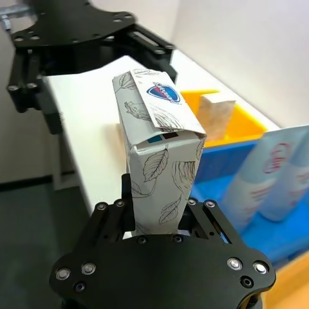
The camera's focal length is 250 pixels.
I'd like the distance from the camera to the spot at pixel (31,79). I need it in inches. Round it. 6 inches.
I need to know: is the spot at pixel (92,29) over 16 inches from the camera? No.
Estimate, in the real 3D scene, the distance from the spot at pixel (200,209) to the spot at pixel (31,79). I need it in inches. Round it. 5 inches.
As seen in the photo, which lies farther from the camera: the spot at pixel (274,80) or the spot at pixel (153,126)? The spot at pixel (274,80).
